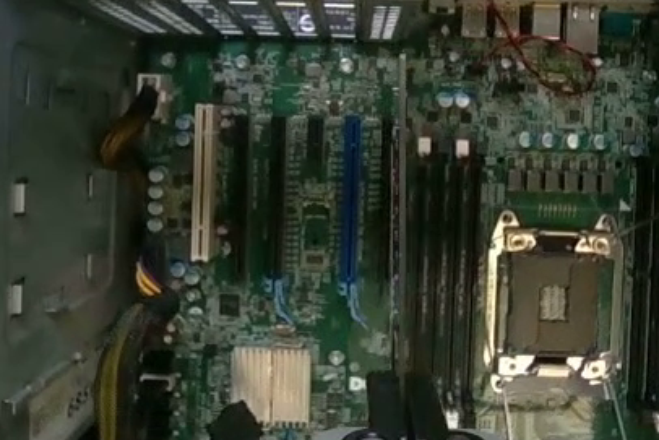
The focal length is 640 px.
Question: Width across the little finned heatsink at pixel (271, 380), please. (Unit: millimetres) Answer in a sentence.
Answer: To grasp the little finned heatsink at pixel (271, 380), the gripper must open about 43 millimetres.

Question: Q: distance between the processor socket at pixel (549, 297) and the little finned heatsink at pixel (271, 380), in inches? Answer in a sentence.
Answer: The real-world distance between the processor socket at pixel (549, 297) and the little finned heatsink at pixel (271, 380) is approximately 6.4 inches.

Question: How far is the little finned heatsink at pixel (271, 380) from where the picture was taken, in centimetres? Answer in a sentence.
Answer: The distance from the camera to the little finned heatsink at pixel (271, 380) is 35.6 centimetres.

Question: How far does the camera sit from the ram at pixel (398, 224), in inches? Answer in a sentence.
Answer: In camera coordinates, the ram at pixel (398, 224) has a depth of 14.0 inches.

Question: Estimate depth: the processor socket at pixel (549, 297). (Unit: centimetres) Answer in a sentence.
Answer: Seen from the camera, the processor socket at pixel (549, 297) lies at a depth of 36.1 centimetres.

